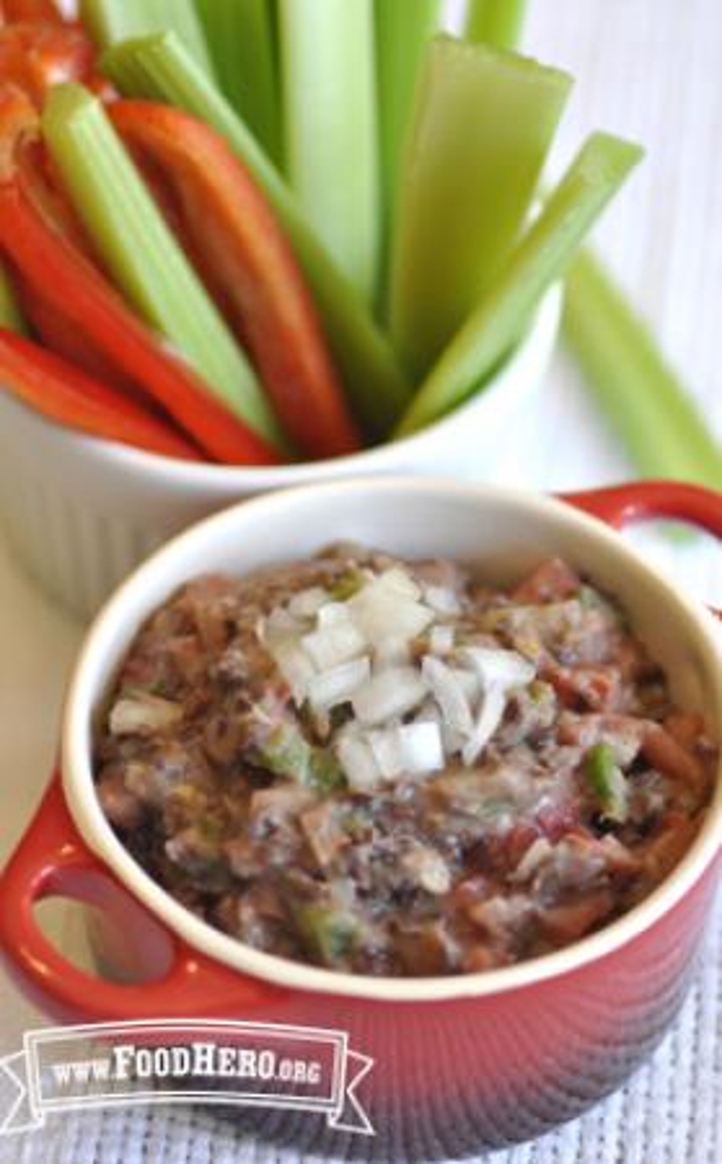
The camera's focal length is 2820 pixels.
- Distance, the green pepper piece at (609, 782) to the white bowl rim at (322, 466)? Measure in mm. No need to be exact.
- 78 millimeters
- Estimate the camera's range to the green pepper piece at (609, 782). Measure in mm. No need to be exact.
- 411 millimeters
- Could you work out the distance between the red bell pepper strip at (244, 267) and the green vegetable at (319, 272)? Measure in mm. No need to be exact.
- 17 millimeters
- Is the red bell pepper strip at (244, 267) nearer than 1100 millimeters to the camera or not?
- yes
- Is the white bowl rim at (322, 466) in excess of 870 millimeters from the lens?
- no
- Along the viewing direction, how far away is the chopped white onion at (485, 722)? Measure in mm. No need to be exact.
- 412 millimeters
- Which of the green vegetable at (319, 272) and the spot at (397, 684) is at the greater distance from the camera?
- the green vegetable at (319, 272)
